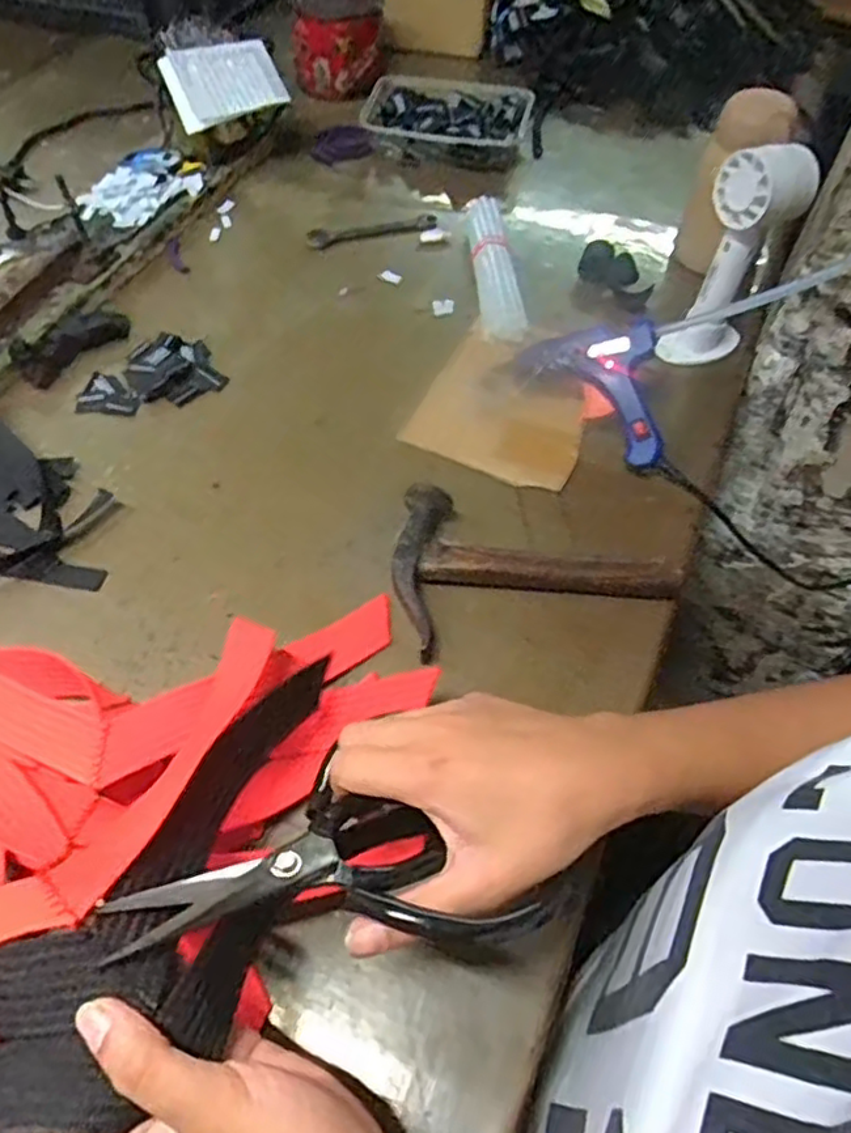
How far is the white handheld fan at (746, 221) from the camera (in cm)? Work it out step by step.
Edge pixels: (787, 143), (675, 365)
Physical span ≈ 19.1 cm
Span in pixels = √((787 - 675)² + (365 - 143)²) = 249 px
Focal length ≈ 760 px
Depth = focal length · physical span / span in pixels = 760 · 19.1 / 249 = 58.3 cm
